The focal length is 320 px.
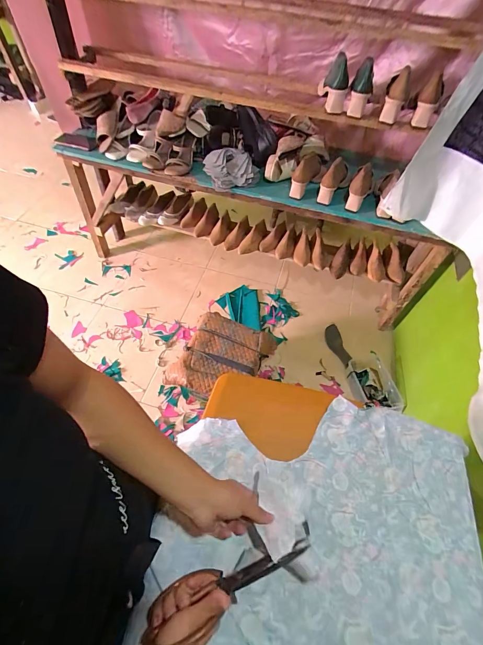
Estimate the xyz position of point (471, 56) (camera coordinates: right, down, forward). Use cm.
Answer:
(75.7, -87.5, 103.9)

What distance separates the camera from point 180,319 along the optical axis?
157.6cm

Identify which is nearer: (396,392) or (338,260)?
(396,392)

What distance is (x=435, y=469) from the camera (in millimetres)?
551

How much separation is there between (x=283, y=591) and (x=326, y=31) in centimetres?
149.8

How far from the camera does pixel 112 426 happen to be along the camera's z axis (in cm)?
37.7

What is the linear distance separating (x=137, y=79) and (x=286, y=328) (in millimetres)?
1181

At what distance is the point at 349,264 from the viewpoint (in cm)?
147.2

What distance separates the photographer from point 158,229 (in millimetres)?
1896

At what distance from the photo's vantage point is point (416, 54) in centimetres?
100.8

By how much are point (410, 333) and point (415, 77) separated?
95.3cm

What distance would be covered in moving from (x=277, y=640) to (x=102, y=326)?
1412 millimetres

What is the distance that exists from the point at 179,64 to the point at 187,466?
1.427 meters

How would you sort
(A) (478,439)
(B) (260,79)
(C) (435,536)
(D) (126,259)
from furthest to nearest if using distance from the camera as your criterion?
(D) (126,259)
(B) (260,79)
(A) (478,439)
(C) (435,536)

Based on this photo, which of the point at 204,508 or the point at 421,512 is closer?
the point at 204,508

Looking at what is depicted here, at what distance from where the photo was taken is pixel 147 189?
5.416 ft

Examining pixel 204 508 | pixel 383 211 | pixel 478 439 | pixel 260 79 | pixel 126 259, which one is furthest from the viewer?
pixel 126 259

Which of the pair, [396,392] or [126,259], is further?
[126,259]

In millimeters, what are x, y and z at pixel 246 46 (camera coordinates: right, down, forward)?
(19, -1071, 1227)

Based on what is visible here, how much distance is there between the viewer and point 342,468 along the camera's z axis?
1.779 ft

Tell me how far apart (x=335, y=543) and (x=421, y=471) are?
197mm

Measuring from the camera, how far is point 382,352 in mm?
1577

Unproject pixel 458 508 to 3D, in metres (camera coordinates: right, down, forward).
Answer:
(0.359, 0.307, 0.521)
